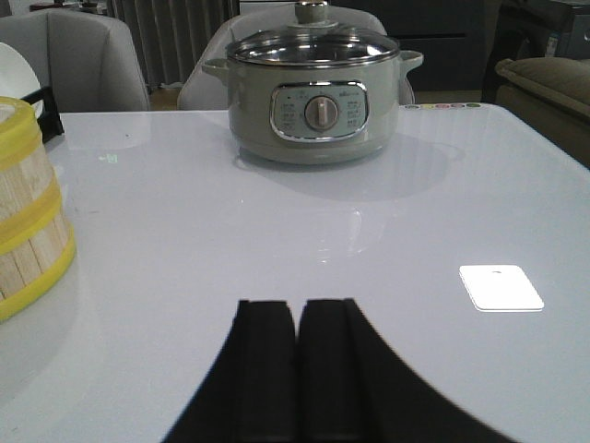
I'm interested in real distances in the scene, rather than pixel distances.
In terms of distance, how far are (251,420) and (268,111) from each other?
1.671ft

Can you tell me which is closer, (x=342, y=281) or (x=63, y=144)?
(x=342, y=281)

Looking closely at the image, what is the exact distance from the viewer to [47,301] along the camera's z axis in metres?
0.387

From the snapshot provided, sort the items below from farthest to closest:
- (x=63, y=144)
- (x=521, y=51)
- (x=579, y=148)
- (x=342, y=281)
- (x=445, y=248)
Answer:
1. (x=521, y=51)
2. (x=579, y=148)
3. (x=63, y=144)
4. (x=445, y=248)
5. (x=342, y=281)

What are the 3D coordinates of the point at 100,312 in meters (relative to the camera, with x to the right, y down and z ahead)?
(-0.156, 0.082, 0.372)

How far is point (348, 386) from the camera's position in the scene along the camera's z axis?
0.086 m

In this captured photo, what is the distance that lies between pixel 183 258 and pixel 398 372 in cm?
36.9

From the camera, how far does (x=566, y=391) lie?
0.292m

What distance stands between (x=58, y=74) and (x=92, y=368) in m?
0.855

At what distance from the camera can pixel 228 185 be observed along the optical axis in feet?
1.877

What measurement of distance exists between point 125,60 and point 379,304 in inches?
31.30

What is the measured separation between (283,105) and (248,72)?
2.49 inches

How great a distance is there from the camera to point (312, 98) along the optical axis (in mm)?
535

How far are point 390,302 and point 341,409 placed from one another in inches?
11.61

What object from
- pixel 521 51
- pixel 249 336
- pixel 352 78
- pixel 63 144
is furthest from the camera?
pixel 521 51

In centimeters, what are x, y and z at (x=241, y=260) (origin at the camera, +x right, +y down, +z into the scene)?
(-4.8, 4.7, 42.5)

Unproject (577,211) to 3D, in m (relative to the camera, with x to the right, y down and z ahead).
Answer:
(0.306, 0.001, 0.492)

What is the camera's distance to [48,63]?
98.9 centimetres

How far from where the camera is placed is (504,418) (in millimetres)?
276

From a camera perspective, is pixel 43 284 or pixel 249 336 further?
pixel 43 284

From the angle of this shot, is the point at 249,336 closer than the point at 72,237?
Yes

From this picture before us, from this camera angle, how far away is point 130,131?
0.765 metres

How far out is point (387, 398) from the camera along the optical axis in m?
0.077
